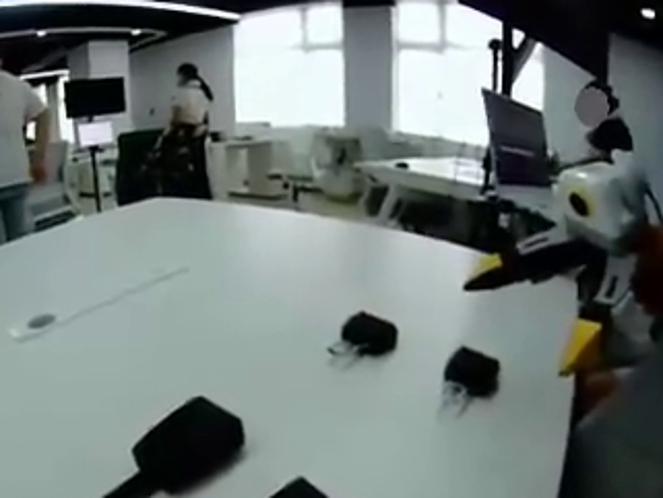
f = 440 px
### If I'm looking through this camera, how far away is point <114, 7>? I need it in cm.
approx. 480.6 cm

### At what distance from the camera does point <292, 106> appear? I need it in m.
approx. 5.636 m

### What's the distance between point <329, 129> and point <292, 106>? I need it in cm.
approx. 75.3 cm

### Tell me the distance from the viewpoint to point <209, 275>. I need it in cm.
approx. 63.4 cm

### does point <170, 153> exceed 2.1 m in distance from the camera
yes

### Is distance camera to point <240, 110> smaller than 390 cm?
no

